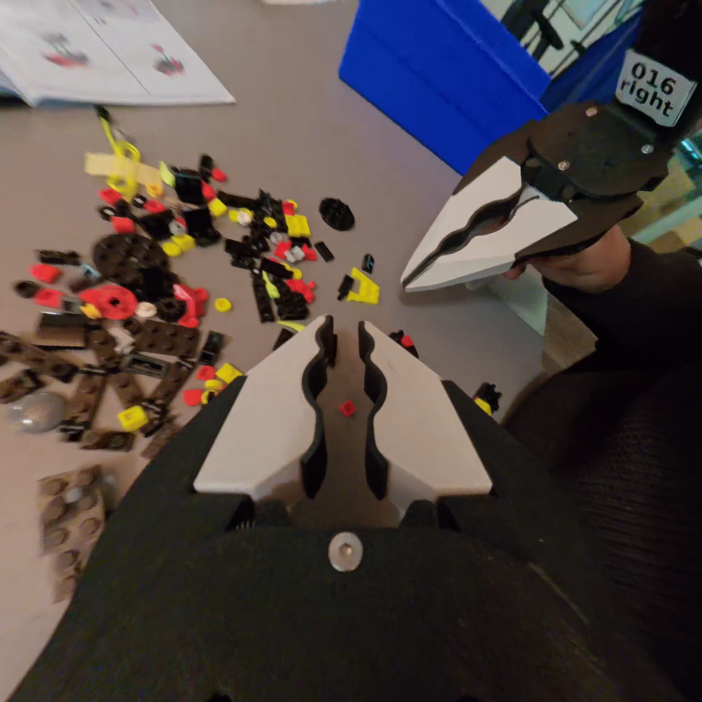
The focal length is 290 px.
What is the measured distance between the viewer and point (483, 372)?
260 millimetres

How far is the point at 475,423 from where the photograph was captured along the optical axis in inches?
3.13

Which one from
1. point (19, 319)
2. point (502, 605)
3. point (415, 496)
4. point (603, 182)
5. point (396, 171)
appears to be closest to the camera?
point (502, 605)

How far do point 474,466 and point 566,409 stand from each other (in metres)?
0.22

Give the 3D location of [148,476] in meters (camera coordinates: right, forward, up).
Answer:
(-0.045, 0.066, -0.028)

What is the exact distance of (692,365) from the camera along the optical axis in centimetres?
20.9

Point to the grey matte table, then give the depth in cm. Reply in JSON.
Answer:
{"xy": [285, 125], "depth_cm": 26.2}

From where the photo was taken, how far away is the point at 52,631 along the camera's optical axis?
0.323 feet

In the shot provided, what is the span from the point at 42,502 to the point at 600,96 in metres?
2.15

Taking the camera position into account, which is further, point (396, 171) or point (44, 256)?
point (396, 171)

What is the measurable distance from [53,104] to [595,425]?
0.40 metres

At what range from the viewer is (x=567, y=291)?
0.29 metres

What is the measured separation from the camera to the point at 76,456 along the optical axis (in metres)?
0.12

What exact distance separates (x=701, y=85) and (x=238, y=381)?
0.24 metres

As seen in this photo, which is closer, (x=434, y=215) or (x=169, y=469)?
(x=169, y=469)

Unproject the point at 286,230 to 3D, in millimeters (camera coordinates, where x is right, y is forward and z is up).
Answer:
(-46, 212, 87)

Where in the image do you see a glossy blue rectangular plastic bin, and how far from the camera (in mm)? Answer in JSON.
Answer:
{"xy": [437, 72], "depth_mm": 316}

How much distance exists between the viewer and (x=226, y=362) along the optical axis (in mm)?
159

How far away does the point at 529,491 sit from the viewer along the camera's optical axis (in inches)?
2.50
